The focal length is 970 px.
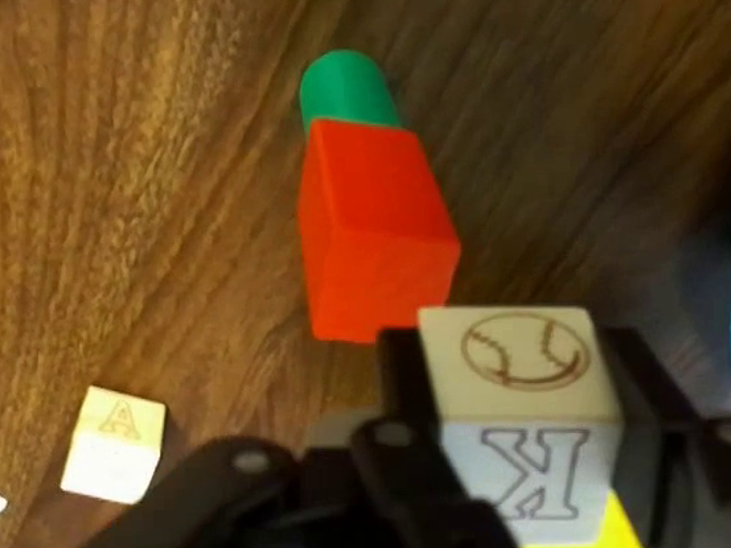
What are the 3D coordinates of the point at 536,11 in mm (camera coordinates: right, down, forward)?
(54, -83, 311)

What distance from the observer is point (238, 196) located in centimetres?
33.4

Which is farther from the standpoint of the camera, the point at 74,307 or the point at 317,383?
the point at 317,383

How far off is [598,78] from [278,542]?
0.815 ft

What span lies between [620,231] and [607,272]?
1.8cm

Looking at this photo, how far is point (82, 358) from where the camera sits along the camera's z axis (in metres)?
0.364

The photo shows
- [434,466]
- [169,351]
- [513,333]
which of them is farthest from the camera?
[169,351]

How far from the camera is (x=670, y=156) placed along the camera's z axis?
0.346 metres

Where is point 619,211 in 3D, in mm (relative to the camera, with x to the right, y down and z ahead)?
(92, -22, 356)

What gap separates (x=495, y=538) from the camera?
98mm

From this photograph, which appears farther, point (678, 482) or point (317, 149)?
point (317, 149)

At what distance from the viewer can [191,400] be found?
0.381m

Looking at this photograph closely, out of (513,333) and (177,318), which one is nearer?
(513,333)

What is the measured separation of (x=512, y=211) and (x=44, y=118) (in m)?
0.164

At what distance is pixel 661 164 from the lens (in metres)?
0.347

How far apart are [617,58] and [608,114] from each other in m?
0.020

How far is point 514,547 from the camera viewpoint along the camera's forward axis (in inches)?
3.79

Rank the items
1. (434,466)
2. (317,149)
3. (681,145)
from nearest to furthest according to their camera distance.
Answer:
(434,466) < (317,149) < (681,145)

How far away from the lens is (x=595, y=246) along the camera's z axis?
0.363 m

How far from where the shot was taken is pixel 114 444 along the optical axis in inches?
14.44

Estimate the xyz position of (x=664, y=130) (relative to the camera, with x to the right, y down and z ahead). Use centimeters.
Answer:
(10.3, -5.0, 34.0)

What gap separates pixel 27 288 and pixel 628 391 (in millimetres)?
254

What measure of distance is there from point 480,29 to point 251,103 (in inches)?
3.03
